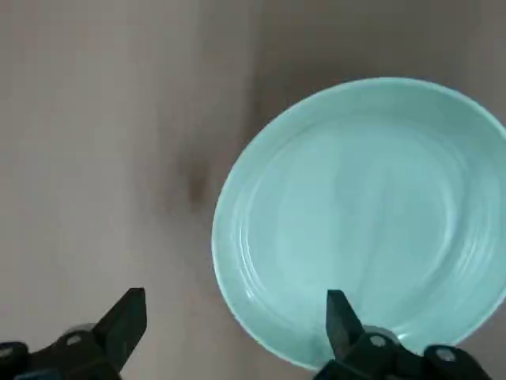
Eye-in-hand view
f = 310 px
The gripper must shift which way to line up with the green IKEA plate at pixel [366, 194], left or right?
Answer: Right
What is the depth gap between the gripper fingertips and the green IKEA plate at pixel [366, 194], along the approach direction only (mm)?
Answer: 58 mm
